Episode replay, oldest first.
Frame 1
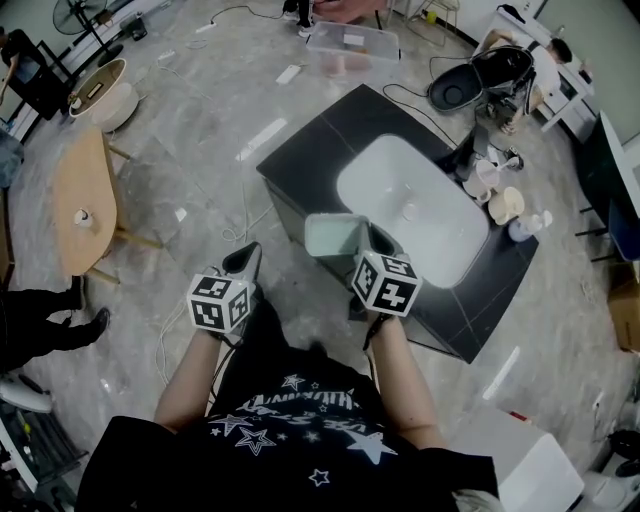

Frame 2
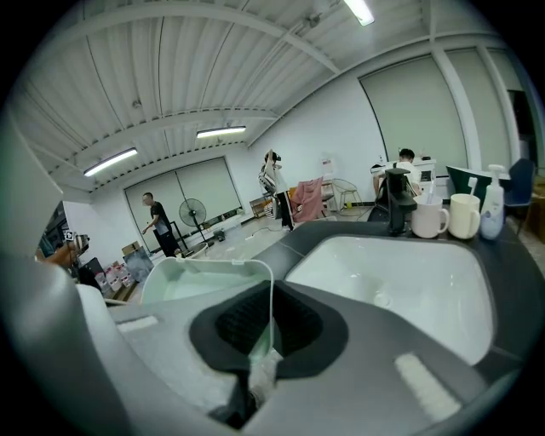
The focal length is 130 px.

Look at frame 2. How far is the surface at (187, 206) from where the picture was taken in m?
3.10
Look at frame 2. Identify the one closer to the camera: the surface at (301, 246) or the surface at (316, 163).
surface at (301, 246)
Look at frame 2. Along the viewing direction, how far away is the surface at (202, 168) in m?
3.79
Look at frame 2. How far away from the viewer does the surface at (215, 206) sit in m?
4.18
